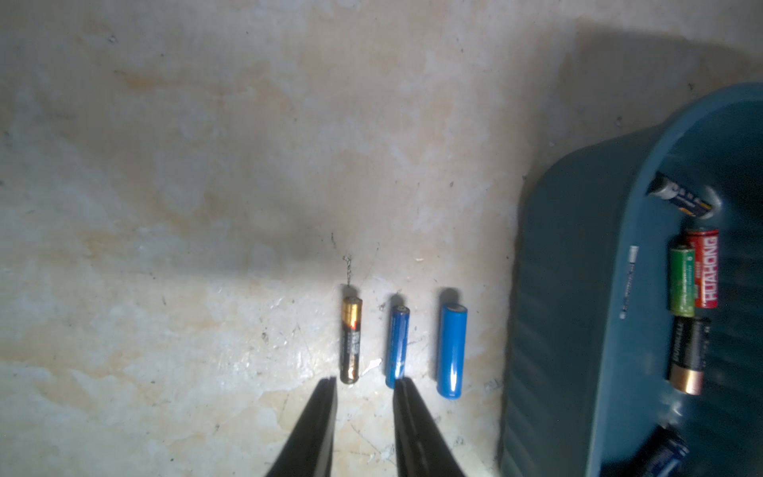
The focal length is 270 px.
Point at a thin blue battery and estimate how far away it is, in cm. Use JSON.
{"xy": [401, 313], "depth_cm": 14.2}
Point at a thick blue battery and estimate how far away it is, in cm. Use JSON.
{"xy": [454, 312], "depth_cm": 14.4}
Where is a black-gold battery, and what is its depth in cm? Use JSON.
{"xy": [351, 303], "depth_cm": 13.9}
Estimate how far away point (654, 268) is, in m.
0.170
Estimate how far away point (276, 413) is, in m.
0.148
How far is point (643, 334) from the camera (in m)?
0.175
